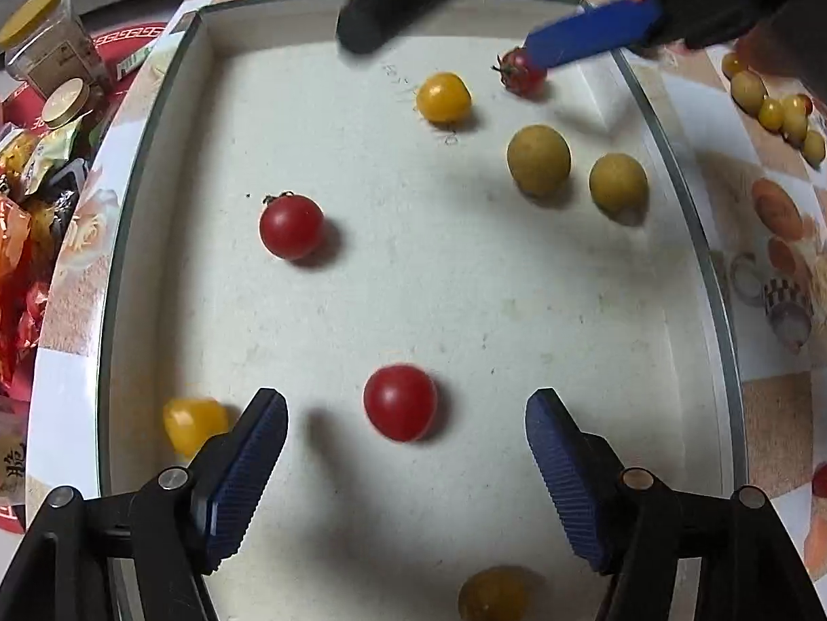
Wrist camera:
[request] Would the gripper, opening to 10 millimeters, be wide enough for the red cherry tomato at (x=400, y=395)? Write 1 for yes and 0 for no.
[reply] 0
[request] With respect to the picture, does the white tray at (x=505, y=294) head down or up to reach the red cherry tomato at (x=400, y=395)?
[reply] down
